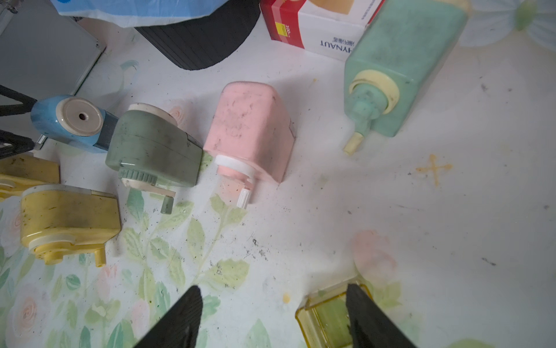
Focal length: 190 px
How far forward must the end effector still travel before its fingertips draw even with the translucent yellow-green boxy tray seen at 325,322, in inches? 1.5 in ahead.
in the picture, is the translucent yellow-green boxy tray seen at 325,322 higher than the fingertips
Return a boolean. False.
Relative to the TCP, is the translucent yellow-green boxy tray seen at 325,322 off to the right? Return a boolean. true
